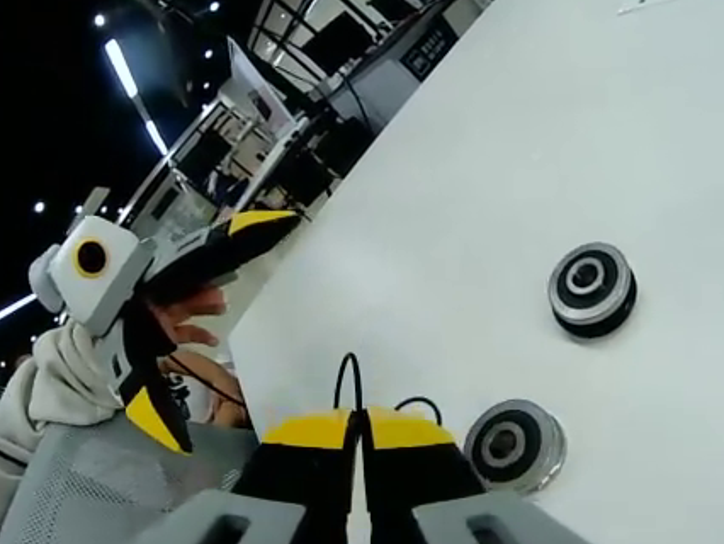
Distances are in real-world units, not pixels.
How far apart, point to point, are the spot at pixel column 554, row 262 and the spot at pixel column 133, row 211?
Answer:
6008 millimeters
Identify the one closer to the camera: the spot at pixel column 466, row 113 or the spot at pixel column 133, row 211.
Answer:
the spot at pixel column 466, row 113
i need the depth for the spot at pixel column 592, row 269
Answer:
137 millimeters
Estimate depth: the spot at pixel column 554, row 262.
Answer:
181 millimeters
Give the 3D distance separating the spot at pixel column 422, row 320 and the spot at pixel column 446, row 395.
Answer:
65 millimeters
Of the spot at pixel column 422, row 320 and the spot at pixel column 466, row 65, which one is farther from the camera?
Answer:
the spot at pixel column 466, row 65
